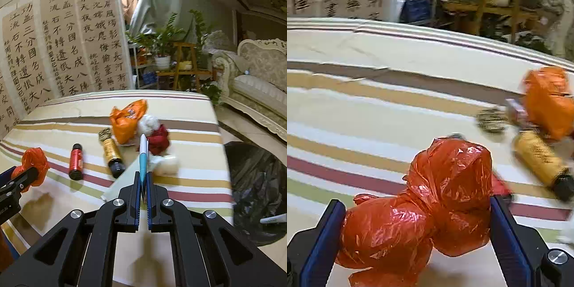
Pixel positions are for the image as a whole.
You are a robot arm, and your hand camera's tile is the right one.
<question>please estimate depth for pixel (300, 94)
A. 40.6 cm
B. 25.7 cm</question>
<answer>B</answer>
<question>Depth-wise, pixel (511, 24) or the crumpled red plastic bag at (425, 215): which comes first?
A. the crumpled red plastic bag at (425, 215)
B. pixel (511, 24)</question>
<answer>A</answer>
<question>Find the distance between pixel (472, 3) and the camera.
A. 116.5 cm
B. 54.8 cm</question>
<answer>A</answer>
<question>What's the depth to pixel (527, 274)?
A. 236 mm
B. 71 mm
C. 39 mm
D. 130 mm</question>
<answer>B</answer>
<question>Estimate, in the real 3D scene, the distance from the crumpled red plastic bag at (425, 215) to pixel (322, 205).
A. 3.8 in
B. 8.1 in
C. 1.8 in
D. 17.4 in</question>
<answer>A</answer>
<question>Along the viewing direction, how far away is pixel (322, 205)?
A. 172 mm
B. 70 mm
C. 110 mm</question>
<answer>A</answer>
